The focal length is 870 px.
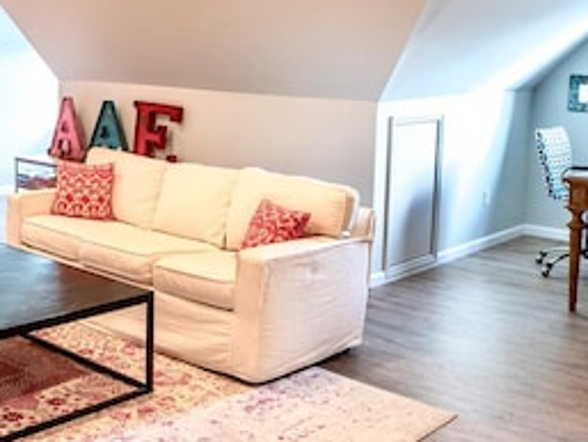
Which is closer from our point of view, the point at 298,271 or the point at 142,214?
the point at 298,271

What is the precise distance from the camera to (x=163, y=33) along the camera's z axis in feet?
18.4

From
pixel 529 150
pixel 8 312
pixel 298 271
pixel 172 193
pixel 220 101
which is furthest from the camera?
pixel 529 150

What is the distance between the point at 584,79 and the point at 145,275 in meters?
3.99

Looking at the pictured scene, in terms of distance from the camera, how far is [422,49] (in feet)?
16.2

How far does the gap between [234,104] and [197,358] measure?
92.0 inches

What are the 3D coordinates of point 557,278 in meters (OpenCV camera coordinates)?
(1.59, 0.33, 5.91)

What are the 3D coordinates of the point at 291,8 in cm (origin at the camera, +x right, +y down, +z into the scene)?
(-1, -119, 487)

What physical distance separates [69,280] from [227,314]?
692 millimetres

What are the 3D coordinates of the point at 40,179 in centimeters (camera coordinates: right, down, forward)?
(-203, -31, 682)

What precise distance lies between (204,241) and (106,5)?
208cm

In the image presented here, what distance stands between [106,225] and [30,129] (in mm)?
3794

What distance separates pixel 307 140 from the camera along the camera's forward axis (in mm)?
5544

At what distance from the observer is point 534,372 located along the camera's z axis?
4.28 metres

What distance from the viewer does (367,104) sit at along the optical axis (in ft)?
17.2

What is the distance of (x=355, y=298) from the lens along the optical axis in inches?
168

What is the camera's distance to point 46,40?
20.9ft

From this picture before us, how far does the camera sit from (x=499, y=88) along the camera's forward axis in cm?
637

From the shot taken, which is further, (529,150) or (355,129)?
(529,150)

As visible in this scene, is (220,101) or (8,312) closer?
(8,312)

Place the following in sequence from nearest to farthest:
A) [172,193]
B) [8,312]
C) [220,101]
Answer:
[8,312] → [172,193] → [220,101]

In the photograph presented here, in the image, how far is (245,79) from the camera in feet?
18.5

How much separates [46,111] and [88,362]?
4888 millimetres
